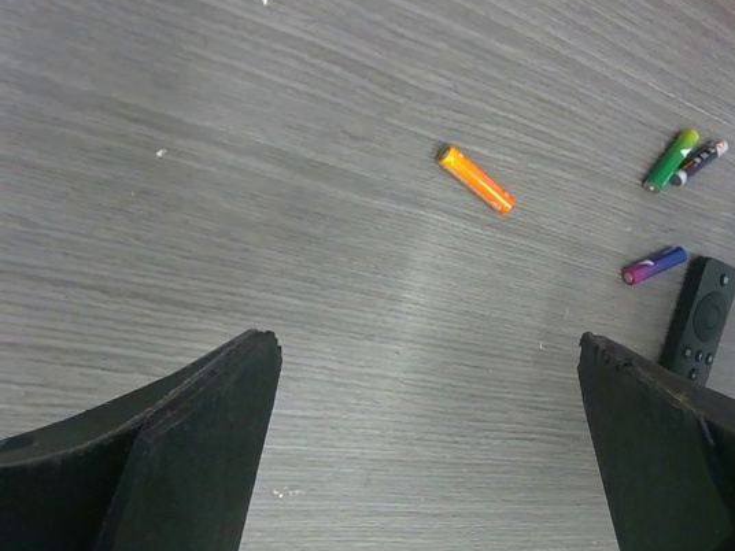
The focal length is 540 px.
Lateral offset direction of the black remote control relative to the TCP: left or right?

right

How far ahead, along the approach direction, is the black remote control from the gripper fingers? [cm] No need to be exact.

roughly 12 centimetres

